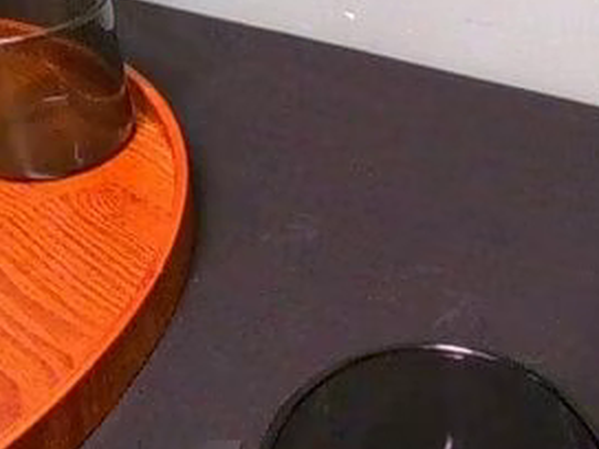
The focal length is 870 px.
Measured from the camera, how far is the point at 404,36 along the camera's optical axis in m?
0.42

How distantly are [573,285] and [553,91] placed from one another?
13.6 centimetres

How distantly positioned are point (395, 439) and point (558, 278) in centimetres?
11.8

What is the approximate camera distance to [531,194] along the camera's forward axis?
321mm

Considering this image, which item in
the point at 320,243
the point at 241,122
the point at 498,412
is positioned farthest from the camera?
the point at 241,122

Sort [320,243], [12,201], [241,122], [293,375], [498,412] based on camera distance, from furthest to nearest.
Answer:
[241,122]
[12,201]
[320,243]
[293,375]
[498,412]

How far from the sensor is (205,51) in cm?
43.7

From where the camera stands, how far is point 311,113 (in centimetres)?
38.1

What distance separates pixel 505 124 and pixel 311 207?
9.9 centimetres

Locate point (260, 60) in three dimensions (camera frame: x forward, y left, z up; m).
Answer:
(0.426, 0.018, 0.080)

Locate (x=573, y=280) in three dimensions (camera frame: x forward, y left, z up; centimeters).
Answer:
(28.2, -9.1, -1.9)

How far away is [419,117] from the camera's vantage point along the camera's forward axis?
0.37 metres

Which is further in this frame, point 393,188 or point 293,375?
point 393,188

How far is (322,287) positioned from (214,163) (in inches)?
3.49

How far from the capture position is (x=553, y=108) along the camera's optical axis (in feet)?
1.22

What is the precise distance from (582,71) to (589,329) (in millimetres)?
154

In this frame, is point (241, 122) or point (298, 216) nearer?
point (298, 216)

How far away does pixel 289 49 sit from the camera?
0.43 m

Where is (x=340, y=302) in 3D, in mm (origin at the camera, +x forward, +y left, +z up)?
(282, -14, -25)

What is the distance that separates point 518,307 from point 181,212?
11.7cm

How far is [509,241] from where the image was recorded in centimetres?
30.0

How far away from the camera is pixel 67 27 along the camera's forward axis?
316 mm
